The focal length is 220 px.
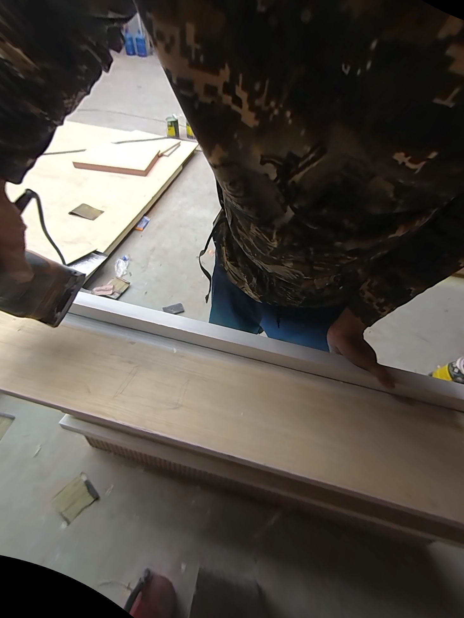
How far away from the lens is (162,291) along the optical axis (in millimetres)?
1386

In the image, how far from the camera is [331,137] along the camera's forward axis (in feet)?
0.65

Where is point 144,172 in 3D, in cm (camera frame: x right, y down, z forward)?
(-76.4, -119.3, 195.9)

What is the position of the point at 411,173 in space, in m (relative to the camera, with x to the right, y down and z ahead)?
(0.147, -0.111, 0.184)

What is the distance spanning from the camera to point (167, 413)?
326 mm

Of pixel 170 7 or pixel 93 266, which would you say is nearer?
pixel 170 7

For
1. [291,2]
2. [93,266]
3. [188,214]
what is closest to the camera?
[291,2]

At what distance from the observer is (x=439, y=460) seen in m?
0.36

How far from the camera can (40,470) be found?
0.82 meters

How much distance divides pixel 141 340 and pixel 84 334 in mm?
105

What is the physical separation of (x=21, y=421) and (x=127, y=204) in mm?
1487

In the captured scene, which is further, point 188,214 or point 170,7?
point 188,214

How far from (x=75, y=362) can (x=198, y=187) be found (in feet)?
6.84

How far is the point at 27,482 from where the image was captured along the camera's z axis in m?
0.80

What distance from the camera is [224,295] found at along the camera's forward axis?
0.57m

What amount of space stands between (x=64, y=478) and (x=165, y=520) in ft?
1.31

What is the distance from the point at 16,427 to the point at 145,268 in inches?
38.73

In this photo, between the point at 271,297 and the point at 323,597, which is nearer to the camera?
the point at 271,297

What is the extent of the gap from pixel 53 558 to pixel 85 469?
0.741ft

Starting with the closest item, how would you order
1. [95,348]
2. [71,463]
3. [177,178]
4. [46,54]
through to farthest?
1. [46,54]
2. [95,348]
3. [71,463]
4. [177,178]

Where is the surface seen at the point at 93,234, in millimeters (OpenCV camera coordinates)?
(-928, -497, 1496)

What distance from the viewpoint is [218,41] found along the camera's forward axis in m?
0.16

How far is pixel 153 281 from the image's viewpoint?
142.6cm
